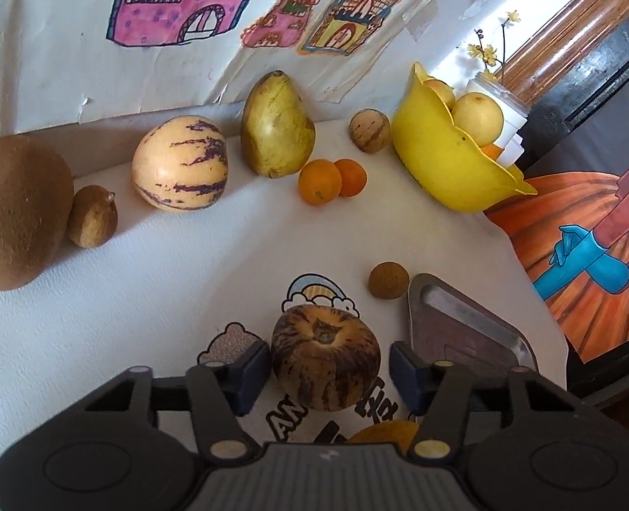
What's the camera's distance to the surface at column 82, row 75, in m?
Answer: 0.106 m
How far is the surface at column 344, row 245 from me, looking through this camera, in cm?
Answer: 25.4 cm
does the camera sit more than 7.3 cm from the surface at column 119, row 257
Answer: yes
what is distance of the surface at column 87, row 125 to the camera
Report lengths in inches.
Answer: 5.1 in
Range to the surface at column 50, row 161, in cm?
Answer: 10.2 cm
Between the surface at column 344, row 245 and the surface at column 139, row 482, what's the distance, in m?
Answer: 0.221 m
